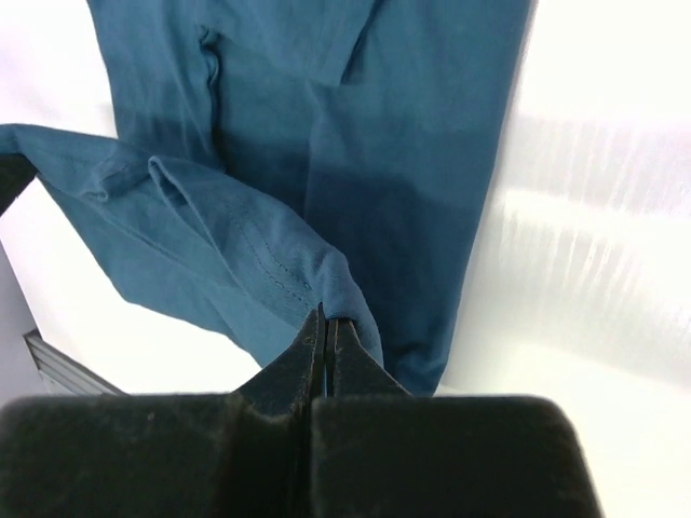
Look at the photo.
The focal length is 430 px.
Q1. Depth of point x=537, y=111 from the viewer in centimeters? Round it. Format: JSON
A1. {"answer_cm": 17}

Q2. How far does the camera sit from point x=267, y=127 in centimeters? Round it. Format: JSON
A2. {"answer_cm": 24}

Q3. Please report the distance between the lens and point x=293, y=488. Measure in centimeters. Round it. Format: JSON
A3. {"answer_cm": 6}

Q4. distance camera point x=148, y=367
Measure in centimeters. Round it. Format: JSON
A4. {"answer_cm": 47}

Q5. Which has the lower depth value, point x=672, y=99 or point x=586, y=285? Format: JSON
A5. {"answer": "point x=672, y=99"}

